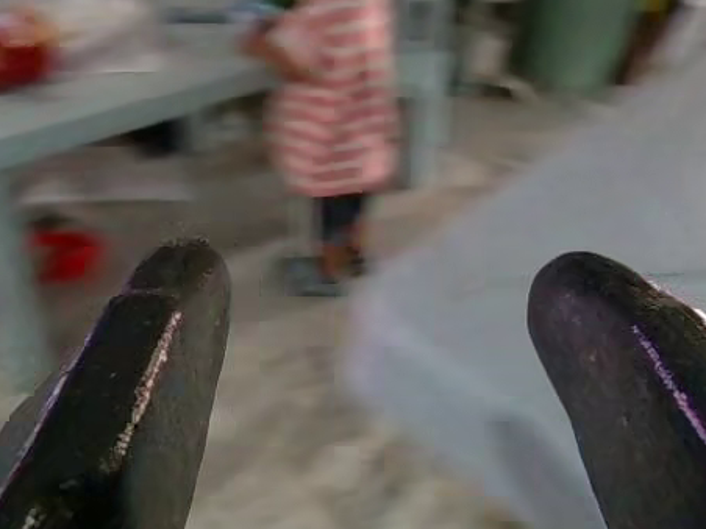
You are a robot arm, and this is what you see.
> How far is the spot at (391, 319) from me, looking through this camera (inches)? Use a full sentence.
The distance between the lens and the spot at (391, 319) is 9 in.
> In this picture, how far from the camera is the spot at (297, 127) (inches)? Use a full sentence.
The photo places the spot at (297, 127) at a depth of 42 in.
> please estimate depth for the spot at (680, 264)
Give it in inches. Use a full sentence.
Looking through the camera, the spot at (680, 264) is about 11 in away.
> What distance is the spot at (666, 422) from the camera at (inches)? Use a full sentence.
The camera sees the spot at (666, 422) at a depth of 3 in.
> Compute the depth of the spot at (150, 339) in camera coordinates. Give it in inches. Use a full sentence.
The z-distance from the camera to the spot at (150, 339) is 3 in.
